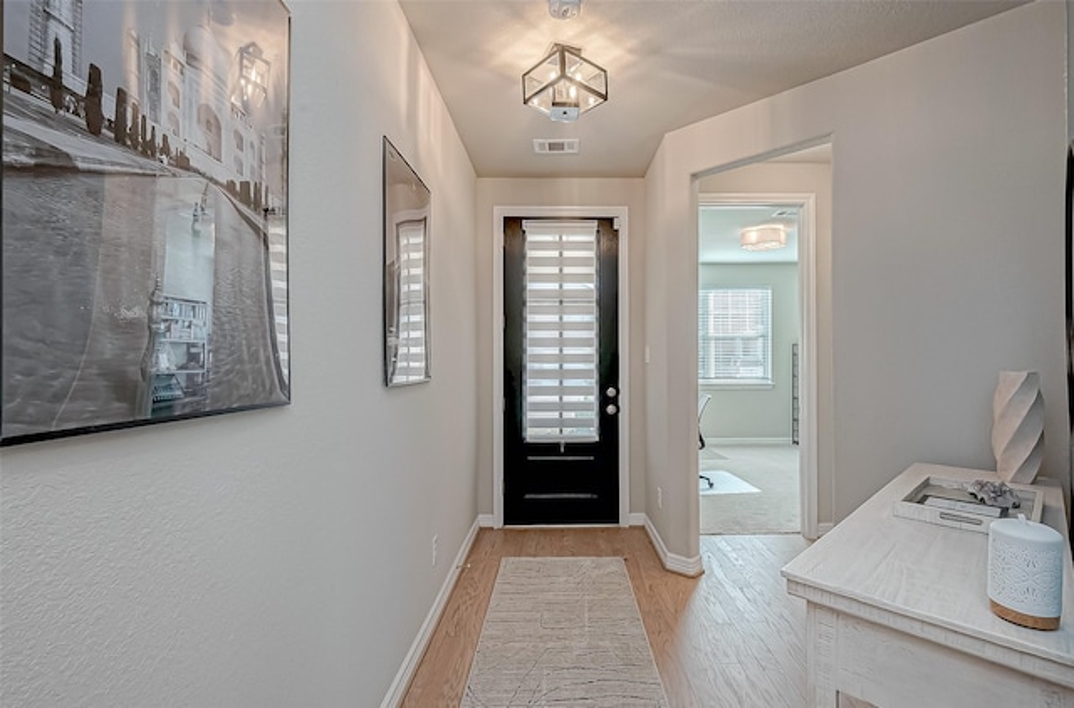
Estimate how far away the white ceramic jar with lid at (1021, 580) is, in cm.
79.4
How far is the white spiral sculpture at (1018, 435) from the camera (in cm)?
158.5
